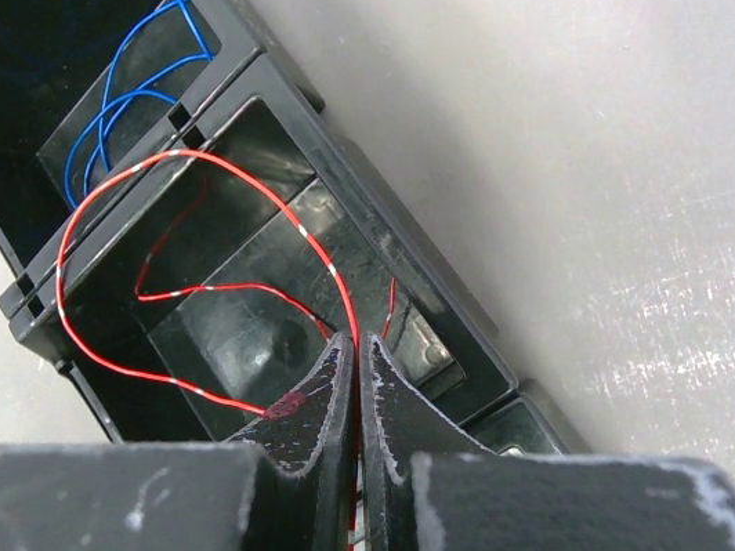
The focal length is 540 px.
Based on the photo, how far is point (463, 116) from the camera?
0.717ft

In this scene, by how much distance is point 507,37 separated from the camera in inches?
8.31

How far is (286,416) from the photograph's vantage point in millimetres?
89

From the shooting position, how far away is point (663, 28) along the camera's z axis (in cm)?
19.2

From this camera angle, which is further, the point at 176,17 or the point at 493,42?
the point at 176,17

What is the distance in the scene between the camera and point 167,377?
270 mm

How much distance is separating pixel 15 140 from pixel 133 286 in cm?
13.0

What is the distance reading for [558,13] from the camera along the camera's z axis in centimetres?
20.4

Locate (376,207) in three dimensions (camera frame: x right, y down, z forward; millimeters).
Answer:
(3, -19, 153)

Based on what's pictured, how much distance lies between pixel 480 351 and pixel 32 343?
169 millimetres

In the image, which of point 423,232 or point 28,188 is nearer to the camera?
point 423,232

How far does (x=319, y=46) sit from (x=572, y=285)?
0.488ft

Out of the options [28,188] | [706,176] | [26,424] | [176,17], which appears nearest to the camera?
[706,176]

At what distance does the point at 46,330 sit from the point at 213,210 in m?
0.077

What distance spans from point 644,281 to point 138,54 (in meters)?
0.253

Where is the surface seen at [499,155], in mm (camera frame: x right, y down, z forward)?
(52, -48, 214)

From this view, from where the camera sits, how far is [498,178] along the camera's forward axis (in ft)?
0.704

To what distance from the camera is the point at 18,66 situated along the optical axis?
0.245 m

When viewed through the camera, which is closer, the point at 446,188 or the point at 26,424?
the point at 446,188

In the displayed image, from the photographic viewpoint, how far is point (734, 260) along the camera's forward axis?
188mm

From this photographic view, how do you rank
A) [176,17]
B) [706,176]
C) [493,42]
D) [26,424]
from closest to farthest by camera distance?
[706,176]
[493,42]
[176,17]
[26,424]

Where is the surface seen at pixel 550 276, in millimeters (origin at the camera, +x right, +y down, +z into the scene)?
(71, 1, 209)
